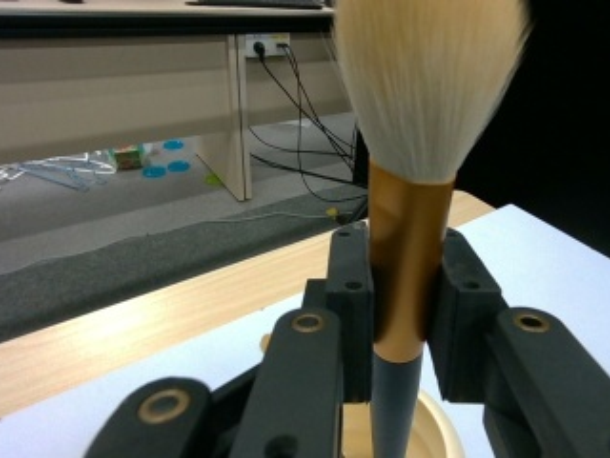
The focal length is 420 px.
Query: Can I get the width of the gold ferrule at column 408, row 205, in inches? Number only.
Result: 0.6
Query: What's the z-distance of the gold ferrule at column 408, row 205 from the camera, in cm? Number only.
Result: 7.9
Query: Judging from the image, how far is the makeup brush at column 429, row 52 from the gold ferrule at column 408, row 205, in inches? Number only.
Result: 1.1
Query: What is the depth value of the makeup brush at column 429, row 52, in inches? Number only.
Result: 2.5
